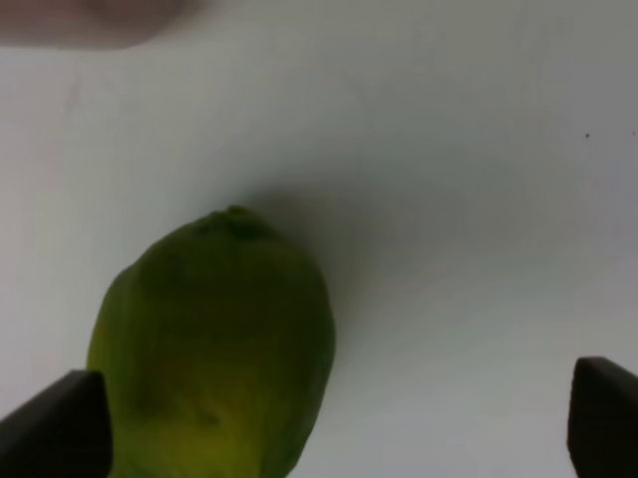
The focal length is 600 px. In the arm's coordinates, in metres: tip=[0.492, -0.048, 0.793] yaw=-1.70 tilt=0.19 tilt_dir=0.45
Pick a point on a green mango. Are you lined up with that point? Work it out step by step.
Green mango: at (211, 349)
Going straight down, the gripper lands at: (355, 291)
Error right in the picture ≈ -0.027 m
Error up in the picture ≈ 0.007 m (measured parallel to the ground, though from here the point appears below the landing spot)
Picture right, in the arm's axes = (cos(yaw), sin(yaw)) = (cos(-1.70), sin(-1.70)) = (-0.129, -0.992)
Picture up, in the arm's axes = (-sin(yaw), cos(yaw)) = (0.992, -0.129)
Move = error right · picture right + error up · picture up = -0.027 · (-0.129, -0.992) + 0.007 · (0.992, -0.129) = (0.010, 0.026) m
Target = tip + move = (0.492, -0.048) + (0.010, 0.026) = (0.502, -0.022) m
Length of the move = √(0.010² + 0.026²) = 0.028 m
Lined up (within 0.02 m)? 0.028 ≥ 0.02, so no
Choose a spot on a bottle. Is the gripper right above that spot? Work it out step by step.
Bottle: at (138, 17)
Going straight down, the gripper lands at: (355, 291)
Error right in the picture ≈ -0.063 m
Error up in the picture ≈ 0.081 m
Picture right, in the arm's axes = (cos(yaw), sin(yaw)) = (cos(-1.70), sin(-1.70)) = (-0.129, -0.992)
Picture up, in the arm's axes = (-sin(yaw), cos(yaw)) = (0.992, -0.129)
Move = error right · picture right + error up · picture up = -0.063 · (-0.129, -0.992) + 0.081 · (0.992, -0.129) = (0.088, 0.052) m
Target = tip + move = (0.492, -0.048) + (0.088, 0.052) = (0.580, 0.004) m
Length of the move = √(0.088² + 0.052²) = 0.102 m
Lined up (within 0.02 m)? 0.102 ≥ 0.02, so no
